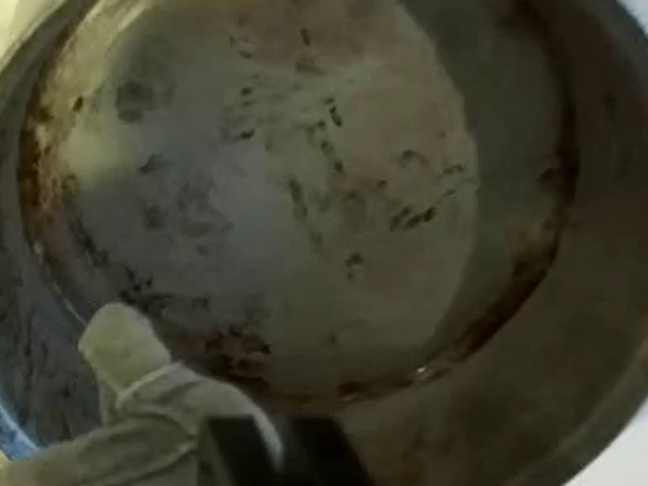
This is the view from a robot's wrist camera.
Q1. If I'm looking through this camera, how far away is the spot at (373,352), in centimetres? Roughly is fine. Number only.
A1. 35

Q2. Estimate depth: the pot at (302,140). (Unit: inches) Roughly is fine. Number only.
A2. 13

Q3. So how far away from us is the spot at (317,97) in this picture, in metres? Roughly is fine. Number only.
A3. 0.32

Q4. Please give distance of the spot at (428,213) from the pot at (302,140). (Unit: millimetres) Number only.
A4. 40

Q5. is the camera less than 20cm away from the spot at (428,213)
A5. No.

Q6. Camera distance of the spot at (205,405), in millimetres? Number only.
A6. 178

